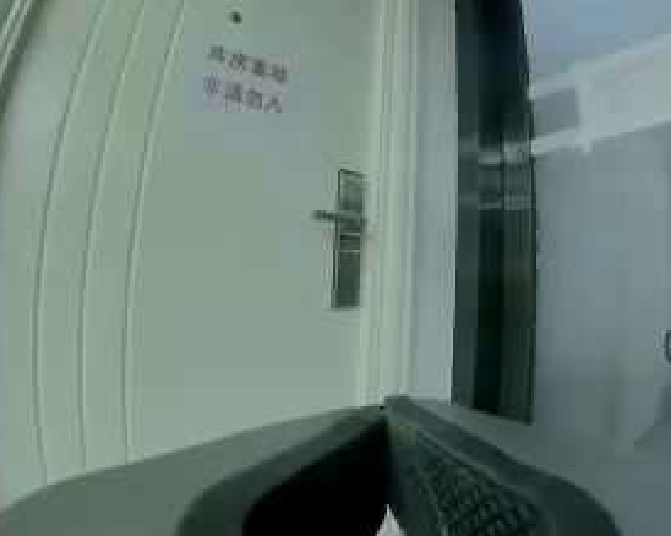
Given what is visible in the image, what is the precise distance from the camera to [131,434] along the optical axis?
2.075ft

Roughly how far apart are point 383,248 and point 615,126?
0.719m

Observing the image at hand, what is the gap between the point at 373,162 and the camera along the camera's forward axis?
3.036 ft

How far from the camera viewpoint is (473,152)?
1038 millimetres

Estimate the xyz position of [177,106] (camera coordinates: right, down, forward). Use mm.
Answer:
(-326, -317, 683)

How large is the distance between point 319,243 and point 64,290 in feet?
1.711

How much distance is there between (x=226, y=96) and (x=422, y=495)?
81.6 centimetres

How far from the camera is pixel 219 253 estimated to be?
0.733 m

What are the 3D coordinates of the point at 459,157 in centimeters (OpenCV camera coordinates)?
(38.7, -34.6, 107.8)

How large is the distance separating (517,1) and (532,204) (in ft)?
2.597

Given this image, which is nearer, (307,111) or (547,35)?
(307,111)

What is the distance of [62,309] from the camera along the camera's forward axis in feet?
1.905

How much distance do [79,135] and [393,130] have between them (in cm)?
72.2

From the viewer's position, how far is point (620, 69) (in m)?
0.739

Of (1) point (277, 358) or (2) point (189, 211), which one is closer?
(2) point (189, 211)

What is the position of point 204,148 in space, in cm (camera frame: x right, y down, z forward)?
(-27.1, -23.9, 71.6)

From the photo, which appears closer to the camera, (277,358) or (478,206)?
(277,358)

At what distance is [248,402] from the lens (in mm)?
756

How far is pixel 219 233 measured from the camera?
2.405ft

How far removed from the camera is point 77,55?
0.573 meters

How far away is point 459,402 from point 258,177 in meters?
0.817
